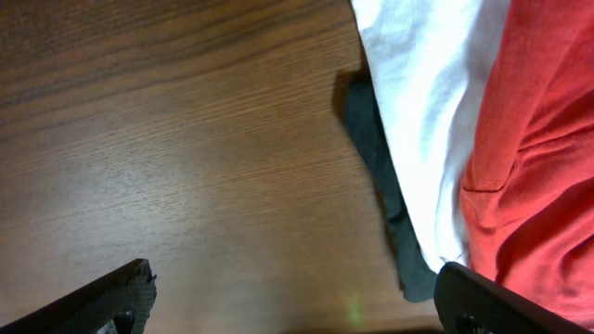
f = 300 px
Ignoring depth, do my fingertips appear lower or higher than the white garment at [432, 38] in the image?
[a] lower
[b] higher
a
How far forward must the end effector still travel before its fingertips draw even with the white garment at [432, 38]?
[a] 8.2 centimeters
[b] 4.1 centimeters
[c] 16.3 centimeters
a
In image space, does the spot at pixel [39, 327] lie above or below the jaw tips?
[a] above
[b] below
b
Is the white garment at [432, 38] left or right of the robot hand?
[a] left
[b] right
b
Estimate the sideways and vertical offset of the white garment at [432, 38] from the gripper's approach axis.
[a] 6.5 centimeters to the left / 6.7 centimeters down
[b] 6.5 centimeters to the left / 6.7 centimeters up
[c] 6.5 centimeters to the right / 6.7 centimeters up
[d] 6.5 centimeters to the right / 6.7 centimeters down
c
